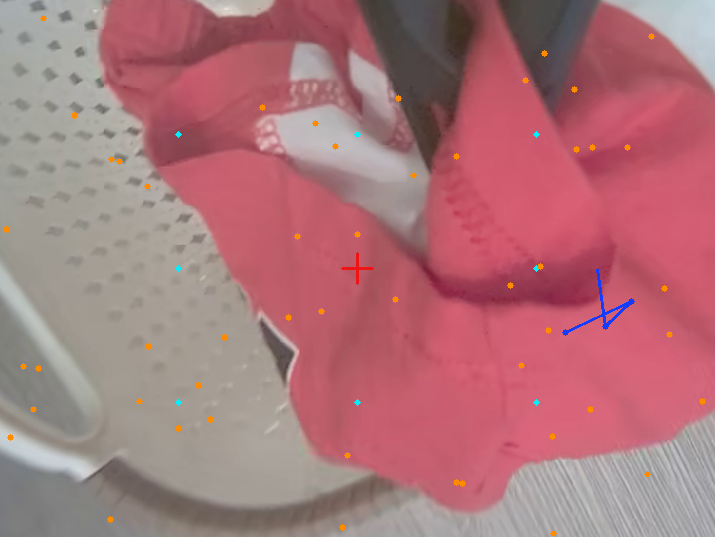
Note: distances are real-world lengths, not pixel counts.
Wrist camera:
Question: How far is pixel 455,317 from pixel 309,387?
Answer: About 4.9 cm

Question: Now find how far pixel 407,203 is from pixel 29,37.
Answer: About 20.0 cm

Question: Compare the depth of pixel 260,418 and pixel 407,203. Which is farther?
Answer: Pixel 260,418

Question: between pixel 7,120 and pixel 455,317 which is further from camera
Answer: Pixel 7,120

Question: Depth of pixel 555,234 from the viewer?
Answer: About 7.7 cm

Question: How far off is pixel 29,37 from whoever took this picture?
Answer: About 23.8 cm

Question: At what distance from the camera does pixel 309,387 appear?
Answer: About 12.4 cm

